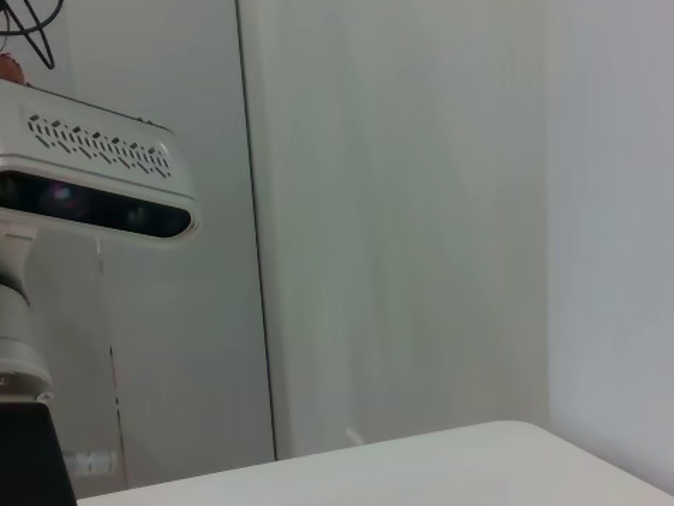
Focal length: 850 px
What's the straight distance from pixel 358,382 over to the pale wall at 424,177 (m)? 0.490
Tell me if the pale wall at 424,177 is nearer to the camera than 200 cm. yep
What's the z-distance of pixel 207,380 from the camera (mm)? 2107
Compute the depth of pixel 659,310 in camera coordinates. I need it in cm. 61.4
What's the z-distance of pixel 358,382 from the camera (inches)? 63.6
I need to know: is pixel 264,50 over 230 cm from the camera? nope
